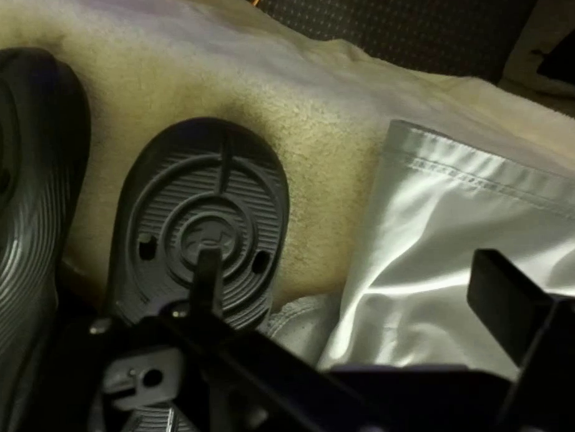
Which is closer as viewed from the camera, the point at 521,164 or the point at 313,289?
the point at 521,164

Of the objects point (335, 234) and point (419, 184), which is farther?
point (335, 234)

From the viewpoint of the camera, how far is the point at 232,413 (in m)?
0.098

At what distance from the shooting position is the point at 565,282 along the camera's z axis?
0.706ft

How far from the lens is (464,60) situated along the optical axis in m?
1.164

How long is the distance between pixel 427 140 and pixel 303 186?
7.1 centimetres

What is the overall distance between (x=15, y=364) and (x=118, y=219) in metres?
0.103

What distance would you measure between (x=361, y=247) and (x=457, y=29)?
110.3cm

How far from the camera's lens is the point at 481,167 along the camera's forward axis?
20.4cm

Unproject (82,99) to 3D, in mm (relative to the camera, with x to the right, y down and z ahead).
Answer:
(-103, -58, 226)

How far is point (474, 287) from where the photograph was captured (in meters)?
0.163

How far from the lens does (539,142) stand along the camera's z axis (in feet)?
1.336

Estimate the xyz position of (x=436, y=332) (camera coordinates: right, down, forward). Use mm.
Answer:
(72, 57, 228)

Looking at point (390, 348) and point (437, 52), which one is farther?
point (437, 52)

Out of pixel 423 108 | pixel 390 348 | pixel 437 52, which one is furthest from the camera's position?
pixel 437 52

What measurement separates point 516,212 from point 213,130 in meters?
0.141

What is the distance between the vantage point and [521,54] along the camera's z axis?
823 millimetres

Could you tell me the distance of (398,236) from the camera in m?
0.214

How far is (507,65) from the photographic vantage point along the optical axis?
0.932 m

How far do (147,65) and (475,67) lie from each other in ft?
3.650

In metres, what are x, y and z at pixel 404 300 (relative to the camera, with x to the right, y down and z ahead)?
(0.057, 0.041, 0.226)

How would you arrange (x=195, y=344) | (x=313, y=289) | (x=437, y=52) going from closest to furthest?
(x=195, y=344)
(x=313, y=289)
(x=437, y=52)

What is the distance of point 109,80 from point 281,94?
94 mm
